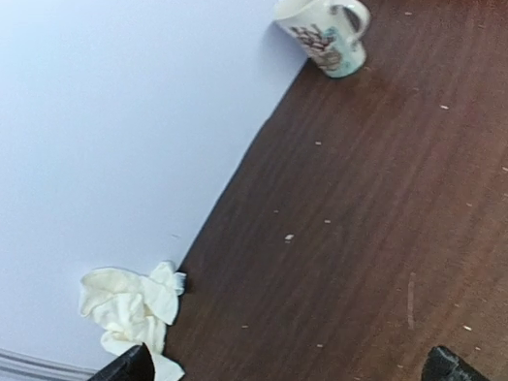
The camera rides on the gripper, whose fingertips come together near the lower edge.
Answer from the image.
Distance and direction, both horizontal and vertical, from the gripper's aim to the mug, in centimeters? Roughly is fine. 3 right, then 15 up
How far must the jaws travel forward to reach the level of the mug, in centimeters? Roughly is fine. 38
